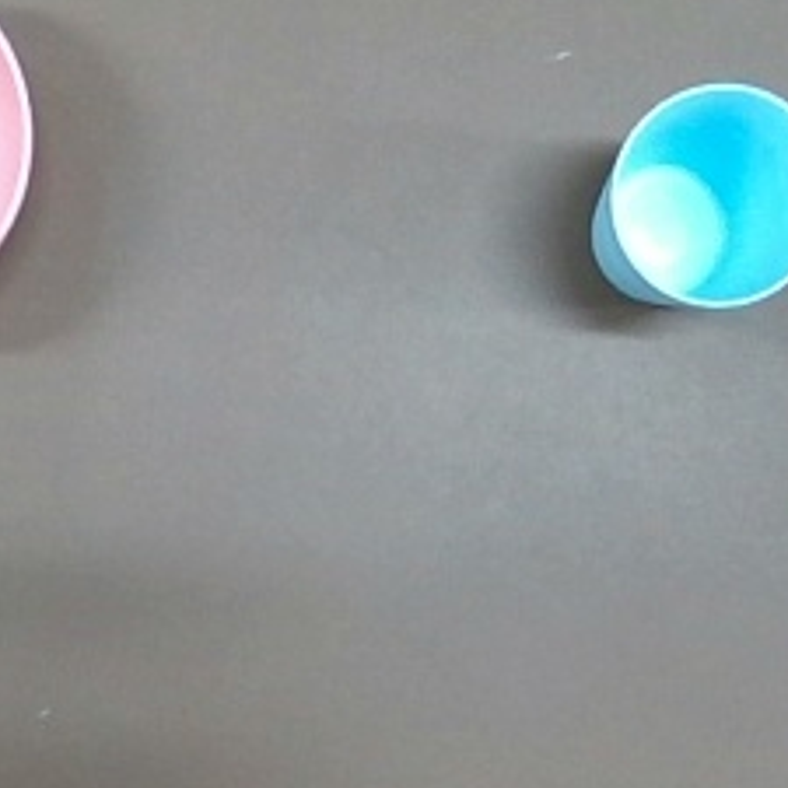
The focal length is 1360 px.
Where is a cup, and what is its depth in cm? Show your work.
Location: (709, 222)
Edge pixels: (712, 85), (712, 309)
Apparent size = 309 − 85 = 224 px
Physical size ≈ 8.1 cm
Depth = focal length × physical size / apparent size = 1360 × 8.1 / 224 = 49.2 cm
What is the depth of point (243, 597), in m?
0.557
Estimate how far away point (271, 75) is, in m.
0.535
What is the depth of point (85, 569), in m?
0.556
